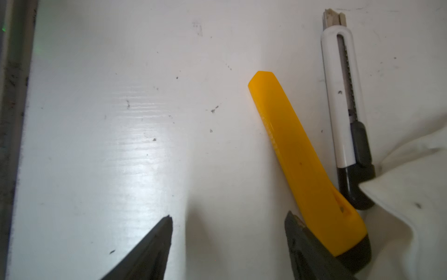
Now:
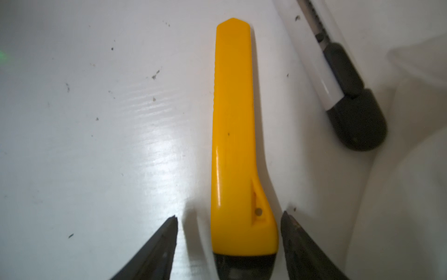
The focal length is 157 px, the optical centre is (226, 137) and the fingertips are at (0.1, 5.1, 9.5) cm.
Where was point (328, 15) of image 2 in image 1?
[361, 98]
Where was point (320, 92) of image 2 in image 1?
[337, 153]
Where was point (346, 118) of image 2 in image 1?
[351, 180]
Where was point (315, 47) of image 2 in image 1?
[345, 118]
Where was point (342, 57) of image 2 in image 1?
[363, 134]
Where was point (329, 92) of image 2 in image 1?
[345, 155]
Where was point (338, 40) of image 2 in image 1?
[362, 121]
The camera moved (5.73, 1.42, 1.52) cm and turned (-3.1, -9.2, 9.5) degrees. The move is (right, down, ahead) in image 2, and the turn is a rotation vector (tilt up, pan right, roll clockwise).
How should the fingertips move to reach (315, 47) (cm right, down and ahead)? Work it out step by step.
Same point in image 1: (345, 118)
Lens distortion: small
With the camera's turn undone = (345, 118) rotated by (3.1, 9.2, -9.5) degrees = (386, 81)
Disparity in x = 386 - 315 = 71 px
Pixels from centre = 386 - 226 = 160 px
Depth = (focal length * move right - pixels from centre * move ahead) / disparity = (157 * 5.73 - 160 * 1.52) / 71 = (899.61 - 243.2) / 71 = 656.41 / 71 = 9.2 cm
Right of the camera ≈ 5.2 cm
Down from the camera ≈ -5.0 cm
Offset = (right, down, depth) - fingertips = (5.2, -5.0, 9.2) - (0.1, 5.1, 9.5) = (5.1, -10.1, -0.3) cm
Between the fingers? no
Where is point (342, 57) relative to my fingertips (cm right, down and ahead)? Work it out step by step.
Same point in image 1: (363, 134)
Lens distortion: small
With the camera's turn undone = (363, 134) rotated by (3.1, 9.2, -9.5) degrees = (413, 95)
Disparity in x = 413 - 342 = 71 px
Pixels from centre = 413 - 226 = 187 px
Depth = (focal length * move right - pixels from centre * move ahead) / disparity = (157 * 5.73 - 187 * 1.52) / 71 = (899.61 - 284.24) / 71 = 615.37 / 71 = 8.7 cm
Right of the camera ≈ 6.4 cm
Down from the camera ≈ -4.1 cm
Offset = (right, down, depth) - fingertips = (6.4, -4.1, 8.7) - (0.1, 5.1, 9.5) = (6.3, -9.2, -0.8) cm
Between the fingers? no
